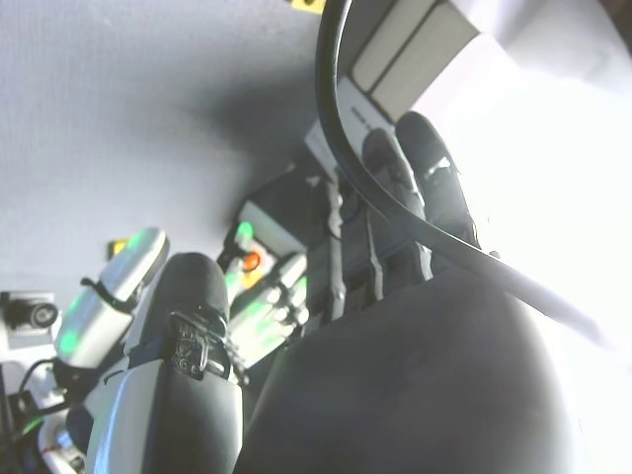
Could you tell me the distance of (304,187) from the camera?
0.512 m

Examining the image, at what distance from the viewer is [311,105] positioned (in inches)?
16.84

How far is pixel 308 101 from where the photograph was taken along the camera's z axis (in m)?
0.419
